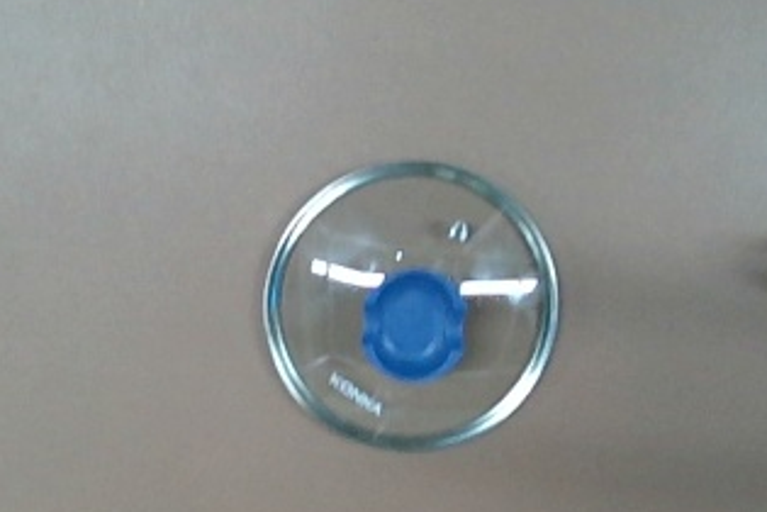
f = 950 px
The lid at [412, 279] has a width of 174 mm.
